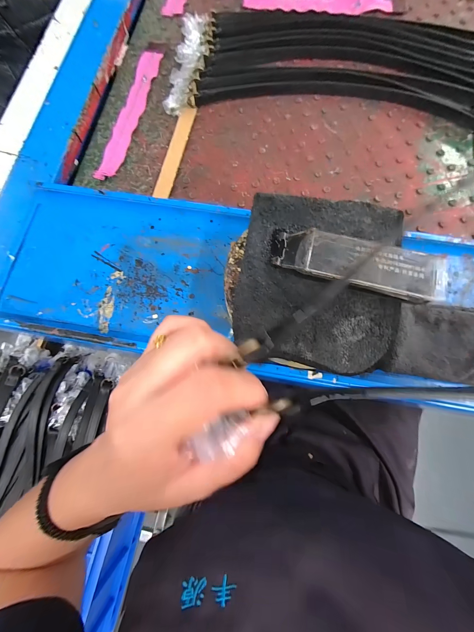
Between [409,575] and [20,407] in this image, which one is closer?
[409,575]

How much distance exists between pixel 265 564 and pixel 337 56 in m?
0.70

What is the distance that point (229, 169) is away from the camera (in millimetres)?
385

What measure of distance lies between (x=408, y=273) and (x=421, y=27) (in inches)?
20.98

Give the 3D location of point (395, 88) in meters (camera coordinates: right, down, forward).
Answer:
(0.260, -0.375, 0.418)

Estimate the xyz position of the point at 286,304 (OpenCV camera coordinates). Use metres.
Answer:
(0.047, -0.010, 0.238)

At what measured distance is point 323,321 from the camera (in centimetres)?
22.8

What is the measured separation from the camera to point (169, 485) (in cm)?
11.3

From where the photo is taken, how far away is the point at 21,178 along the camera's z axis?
1.169ft

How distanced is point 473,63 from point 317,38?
0.832 ft

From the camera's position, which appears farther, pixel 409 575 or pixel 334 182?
pixel 334 182

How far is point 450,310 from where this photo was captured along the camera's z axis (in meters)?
0.28

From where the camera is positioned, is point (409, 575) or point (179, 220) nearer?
point (409, 575)

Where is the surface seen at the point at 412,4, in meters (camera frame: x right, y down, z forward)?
(0.322, -0.573, 0.467)

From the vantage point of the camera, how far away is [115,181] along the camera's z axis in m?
0.38

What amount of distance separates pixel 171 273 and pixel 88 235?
4.96 inches

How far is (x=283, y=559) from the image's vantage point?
0.20 m

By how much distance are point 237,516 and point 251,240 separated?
262mm

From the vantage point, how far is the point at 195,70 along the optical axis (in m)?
0.41

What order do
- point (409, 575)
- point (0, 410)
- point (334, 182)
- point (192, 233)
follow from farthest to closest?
1. point (0, 410)
2. point (334, 182)
3. point (192, 233)
4. point (409, 575)

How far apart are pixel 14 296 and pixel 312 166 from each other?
442mm

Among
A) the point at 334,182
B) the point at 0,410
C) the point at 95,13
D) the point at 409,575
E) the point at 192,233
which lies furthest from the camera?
the point at 95,13

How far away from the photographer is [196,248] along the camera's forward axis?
1.083ft
